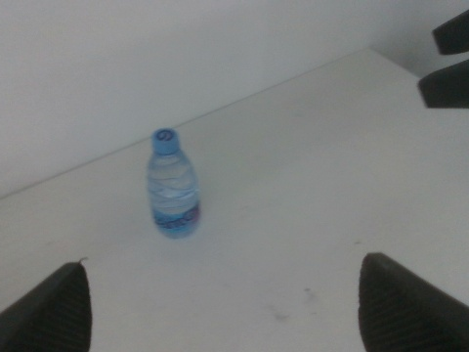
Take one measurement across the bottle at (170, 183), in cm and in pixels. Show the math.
True span: about 6.0 cm
Edges: (147, 187), (196, 179)
Apparent span = sqrt((196 - 147)^2 + (187 - 179)^2) = 50 px
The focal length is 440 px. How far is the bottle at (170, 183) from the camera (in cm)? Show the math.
Distance from the camera = focal length * true span / apparent span = 440 * 6.0 / 50 = 52.8 cm
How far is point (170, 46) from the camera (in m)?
0.638
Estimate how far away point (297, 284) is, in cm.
54.5
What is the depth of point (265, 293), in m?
0.539
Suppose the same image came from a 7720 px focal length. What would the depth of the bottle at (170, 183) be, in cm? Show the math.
Distance from the camera = focal length * true span / apparent span = 7720 * 6.0 / 50 = 926.4 cm
